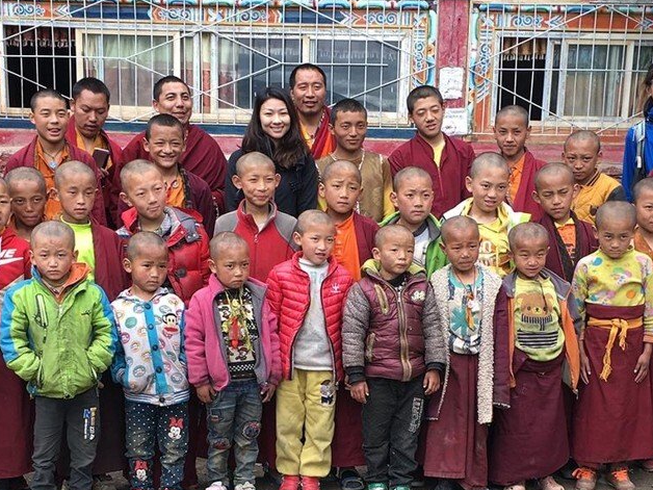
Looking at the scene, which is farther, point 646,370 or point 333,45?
point 333,45

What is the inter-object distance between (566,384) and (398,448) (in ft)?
2.68

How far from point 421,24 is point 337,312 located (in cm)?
374

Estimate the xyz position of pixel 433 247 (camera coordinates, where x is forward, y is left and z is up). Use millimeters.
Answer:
(4265, -469, -11)

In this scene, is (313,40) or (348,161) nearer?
(348,161)

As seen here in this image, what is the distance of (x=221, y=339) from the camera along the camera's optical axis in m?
3.88

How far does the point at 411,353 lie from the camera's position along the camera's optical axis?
3.95 metres

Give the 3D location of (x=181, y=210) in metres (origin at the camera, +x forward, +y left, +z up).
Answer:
(4.36, 0.65, 0.15)

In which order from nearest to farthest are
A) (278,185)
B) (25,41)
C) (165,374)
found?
(165,374) < (278,185) < (25,41)

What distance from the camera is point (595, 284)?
420 centimetres

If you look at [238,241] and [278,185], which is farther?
[278,185]

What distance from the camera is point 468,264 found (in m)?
4.02

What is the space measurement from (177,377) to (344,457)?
85cm

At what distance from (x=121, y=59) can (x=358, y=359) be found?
13.4 feet

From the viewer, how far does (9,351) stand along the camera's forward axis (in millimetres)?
3720

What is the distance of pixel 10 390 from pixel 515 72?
15.5 feet

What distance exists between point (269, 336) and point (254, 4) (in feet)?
12.5

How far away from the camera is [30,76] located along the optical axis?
7169mm

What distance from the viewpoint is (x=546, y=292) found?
4.08 m

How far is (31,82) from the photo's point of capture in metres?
7.16

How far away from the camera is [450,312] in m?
4.03

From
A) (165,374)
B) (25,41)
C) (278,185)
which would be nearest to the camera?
(165,374)

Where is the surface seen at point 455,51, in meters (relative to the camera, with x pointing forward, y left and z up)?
(7.22, -0.95, 1.42)
